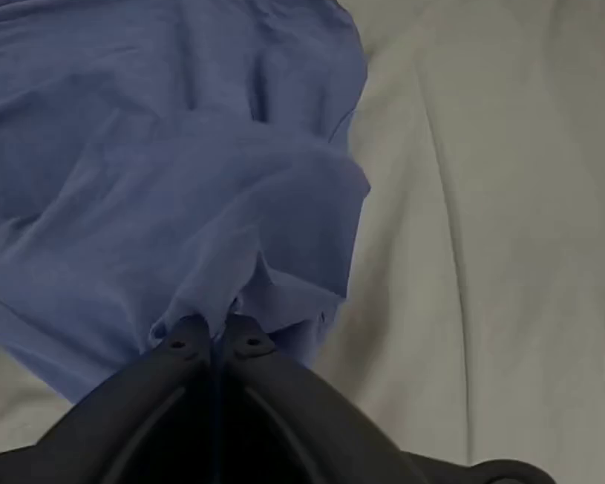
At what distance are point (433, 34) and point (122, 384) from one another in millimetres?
449

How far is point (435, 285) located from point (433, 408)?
0.077 meters

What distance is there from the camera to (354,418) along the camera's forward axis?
77mm

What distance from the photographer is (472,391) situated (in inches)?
9.13

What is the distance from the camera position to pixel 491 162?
323mm

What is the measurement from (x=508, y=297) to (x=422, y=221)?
3.12 inches

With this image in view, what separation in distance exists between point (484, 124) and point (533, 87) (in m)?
0.101

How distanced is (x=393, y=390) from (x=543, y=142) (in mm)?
261

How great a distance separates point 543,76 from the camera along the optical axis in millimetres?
391

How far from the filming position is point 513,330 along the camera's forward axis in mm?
254

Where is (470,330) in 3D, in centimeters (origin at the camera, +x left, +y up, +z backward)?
(-10.4, -5.8, -25.1)

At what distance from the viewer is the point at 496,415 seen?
22.5 centimetres

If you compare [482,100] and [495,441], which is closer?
[495,441]

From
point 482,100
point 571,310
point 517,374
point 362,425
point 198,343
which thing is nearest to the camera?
point 362,425

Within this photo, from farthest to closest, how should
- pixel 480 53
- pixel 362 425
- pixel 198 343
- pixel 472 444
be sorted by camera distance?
1. pixel 480 53
2. pixel 472 444
3. pixel 198 343
4. pixel 362 425

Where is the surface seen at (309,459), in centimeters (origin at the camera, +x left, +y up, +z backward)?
(-0.2, -3.7, -6.8)

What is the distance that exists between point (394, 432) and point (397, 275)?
9.5cm

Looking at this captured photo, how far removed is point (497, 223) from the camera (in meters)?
0.295

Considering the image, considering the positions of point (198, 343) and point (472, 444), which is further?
point (472, 444)

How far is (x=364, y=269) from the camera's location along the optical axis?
0.264 m

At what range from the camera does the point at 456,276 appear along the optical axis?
27.0 cm

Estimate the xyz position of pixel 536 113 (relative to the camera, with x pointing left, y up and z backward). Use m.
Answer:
(-0.230, 0.109, -0.360)

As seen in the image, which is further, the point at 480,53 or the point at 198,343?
the point at 480,53
